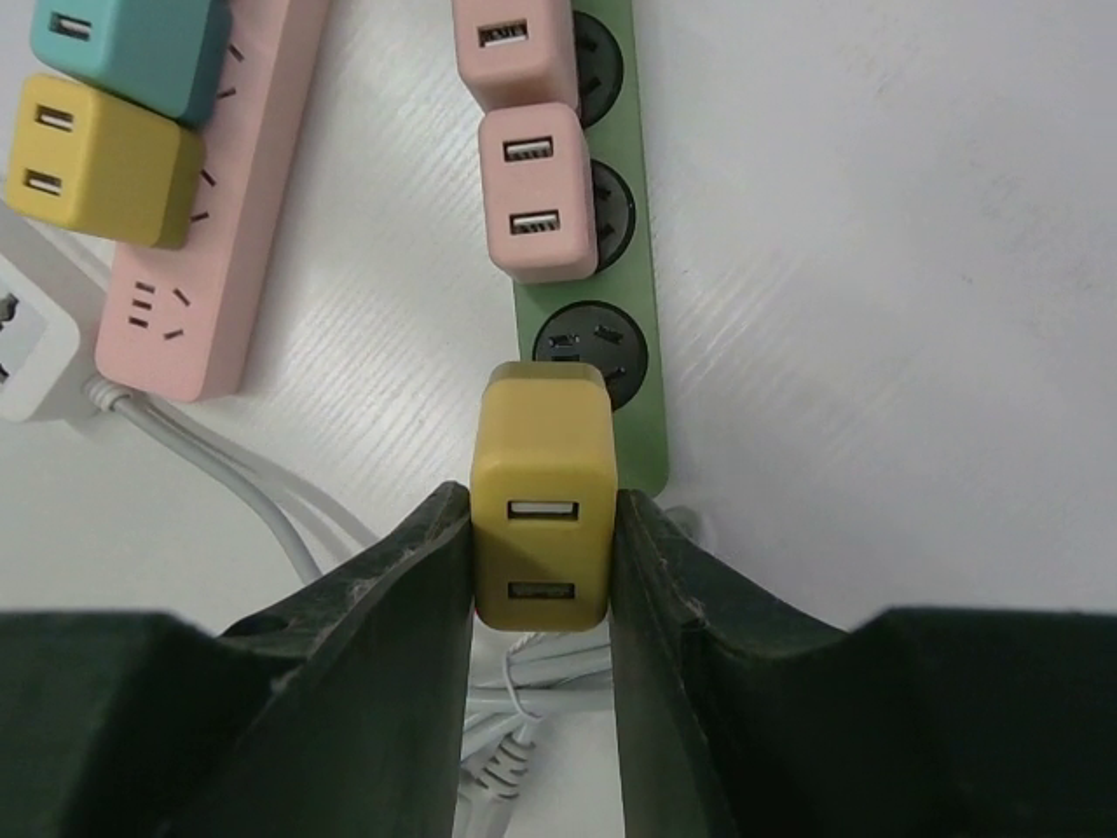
Identify whichever of the yellow USB plug located at (545,458) and the pink power strip located at (180,306) lies farther from the camera.
The pink power strip
I need the width of the yellow USB plug located at (545,458).
Roughly 2.5 cm
How much is the distance from the green power strip located at (622,287) to the pink power strip located at (180,306)?
Roughly 15.2 cm
Quick question, how long is the yellow USB plug located at (545,458)?
Roughly 5.4 cm
